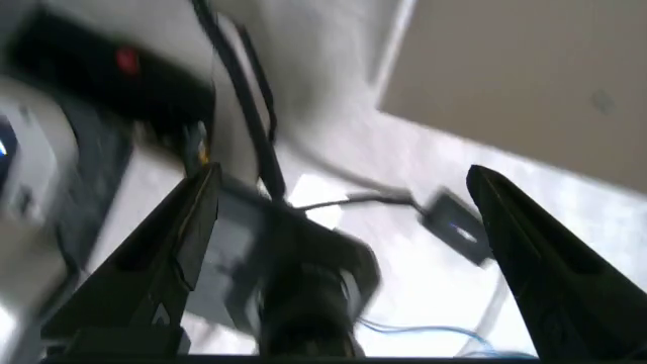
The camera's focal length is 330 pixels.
[request] i need the depth for point x=330, y=90
Options: 463 mm | 171 mm | 282 mm | 762 mm
[reply] 762 mm
[request] Compare the depth of point x=322, y=125 and point x=465, y=294. Which is farther?
Options: point x=322, y=125 | point x=465, y=294
[reply] point x=465, y=294
[request] Can you tell how far point x=498, y=321 is from the camera?
Options: 1039 mm | 565 mm
[reply] 1039 mm
